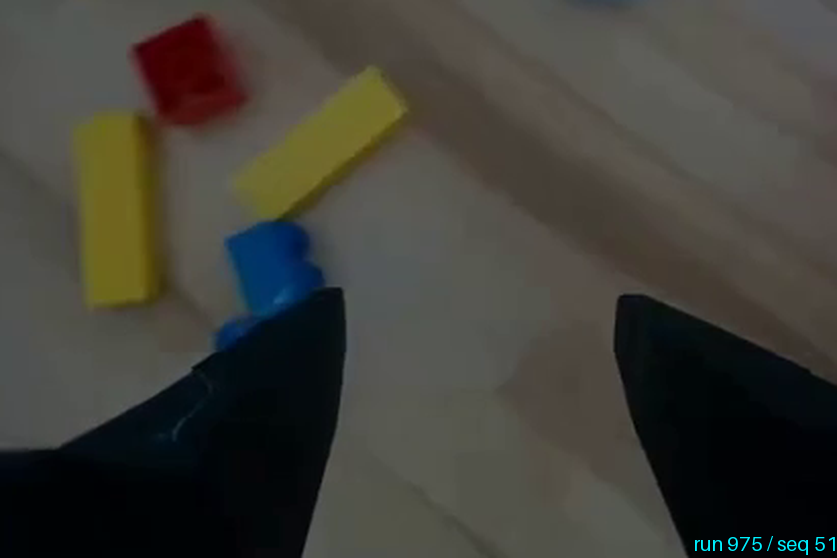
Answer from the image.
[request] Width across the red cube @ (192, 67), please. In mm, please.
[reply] 34
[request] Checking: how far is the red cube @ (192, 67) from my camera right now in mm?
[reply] 250
